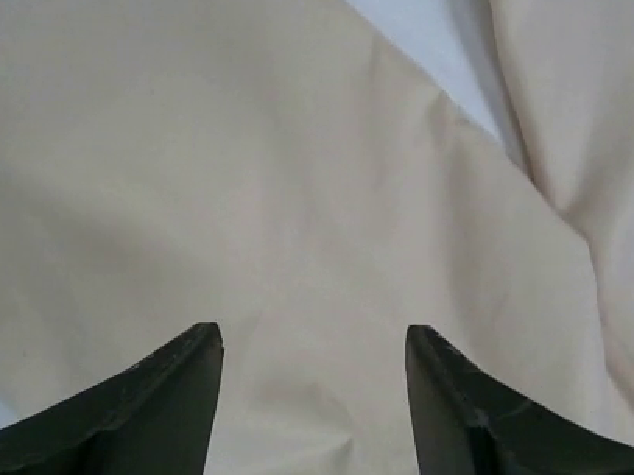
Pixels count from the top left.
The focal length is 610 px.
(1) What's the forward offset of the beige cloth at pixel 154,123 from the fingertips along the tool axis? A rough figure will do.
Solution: 12 centimeters
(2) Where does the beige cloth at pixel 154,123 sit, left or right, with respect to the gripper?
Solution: left
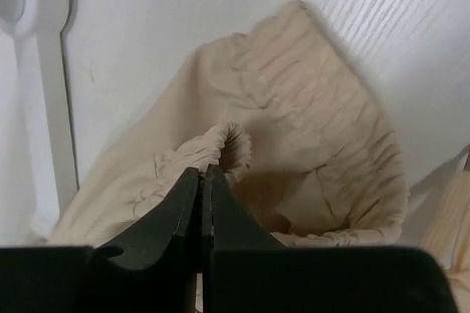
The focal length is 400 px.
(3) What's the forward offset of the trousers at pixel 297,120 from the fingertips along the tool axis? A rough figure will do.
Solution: 5 centimeters
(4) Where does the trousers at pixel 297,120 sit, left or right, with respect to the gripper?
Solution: right
